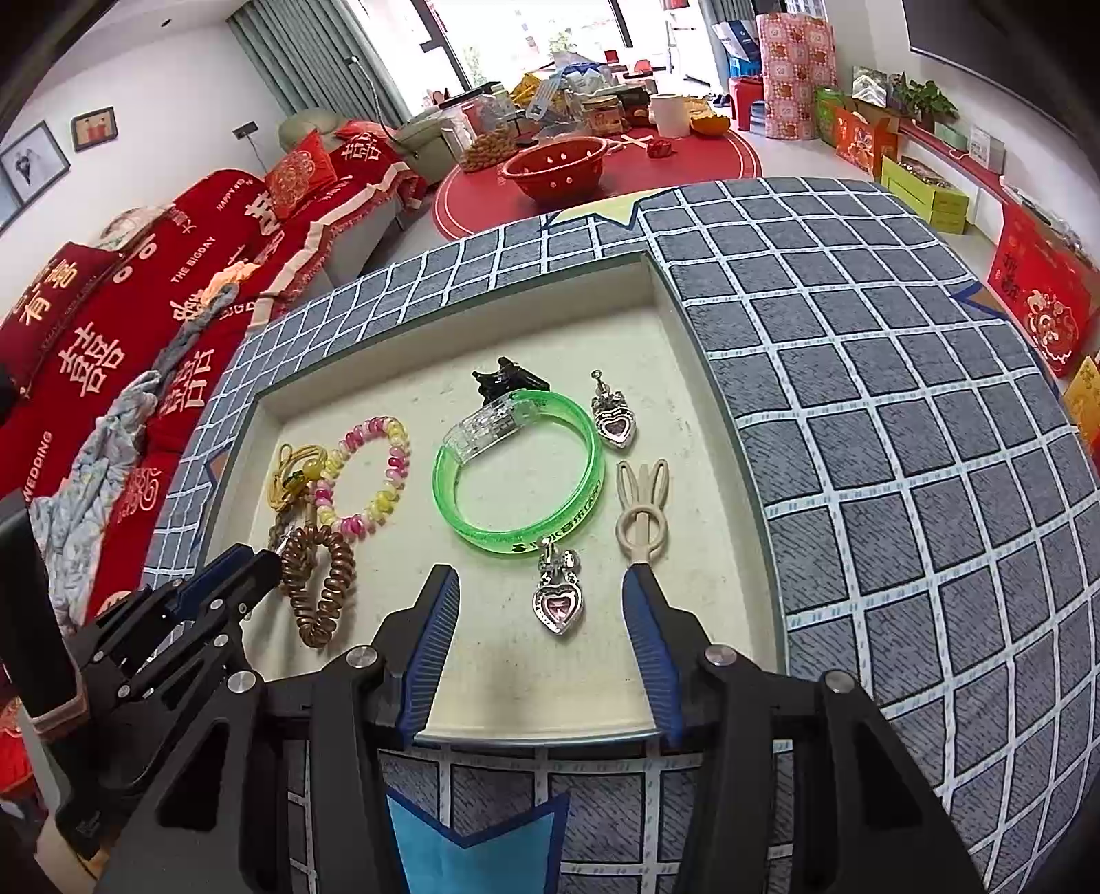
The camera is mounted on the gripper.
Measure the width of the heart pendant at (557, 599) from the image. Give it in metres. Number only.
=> 0.016
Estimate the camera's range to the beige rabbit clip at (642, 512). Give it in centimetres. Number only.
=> 15.8
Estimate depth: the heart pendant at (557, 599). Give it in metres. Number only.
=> 0.150
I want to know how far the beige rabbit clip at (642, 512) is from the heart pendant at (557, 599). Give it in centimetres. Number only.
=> 4.6
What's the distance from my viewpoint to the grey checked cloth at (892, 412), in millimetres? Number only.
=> 143
